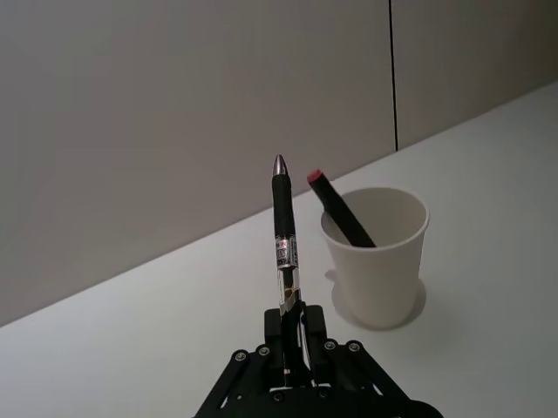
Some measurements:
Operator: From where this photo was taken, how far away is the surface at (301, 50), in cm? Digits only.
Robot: 44.6
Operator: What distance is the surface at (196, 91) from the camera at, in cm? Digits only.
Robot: 41.6
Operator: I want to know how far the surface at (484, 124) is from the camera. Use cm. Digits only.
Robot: 60.0
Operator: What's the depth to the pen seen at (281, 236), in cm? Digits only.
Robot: 17.9
